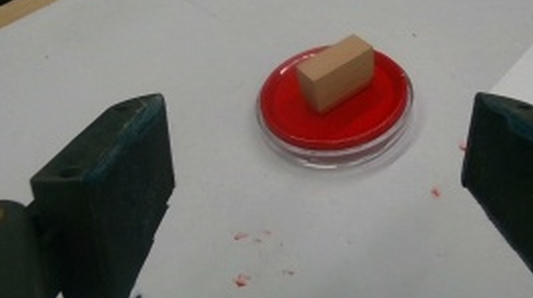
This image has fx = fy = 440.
**Question:** In this gripper camera view, is the small tan wooden block at (335, 73) too wide to fit between fingers that open to 0.04 m?
**Answer:** nope

**Question:** is the round red ink dish at (335, 139) down or up from the small tan wooden block at (335, 73) in the photo? one word answer
**Answer:** down

